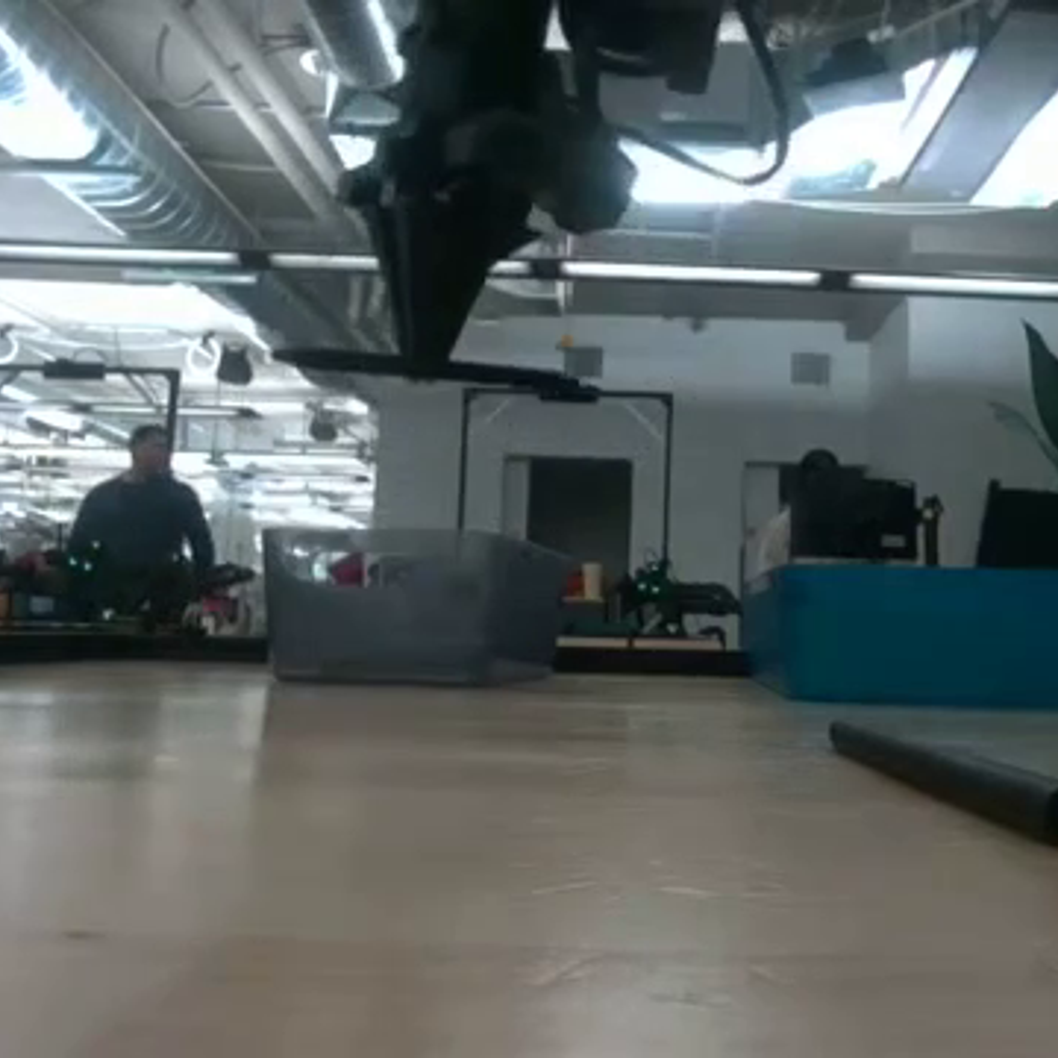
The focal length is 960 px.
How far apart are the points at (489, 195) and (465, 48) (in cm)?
6.1
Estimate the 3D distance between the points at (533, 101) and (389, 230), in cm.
8.5
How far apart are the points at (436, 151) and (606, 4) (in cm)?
10.8
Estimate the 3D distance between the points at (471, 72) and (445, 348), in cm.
11.4
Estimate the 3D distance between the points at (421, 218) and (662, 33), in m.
0.130
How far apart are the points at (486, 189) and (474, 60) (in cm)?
5.4
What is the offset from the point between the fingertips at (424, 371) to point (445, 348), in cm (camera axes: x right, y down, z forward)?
1.1, -0.9, -0.8
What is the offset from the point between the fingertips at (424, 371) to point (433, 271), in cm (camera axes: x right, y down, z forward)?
0.9, -3.9, -2.4
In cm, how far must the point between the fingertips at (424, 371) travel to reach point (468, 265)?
5.2
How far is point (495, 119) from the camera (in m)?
0.337
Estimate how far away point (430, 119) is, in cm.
39.3
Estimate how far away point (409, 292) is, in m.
0.410
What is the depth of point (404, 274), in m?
0.410
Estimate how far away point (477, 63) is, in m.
0.396
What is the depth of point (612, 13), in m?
0.403
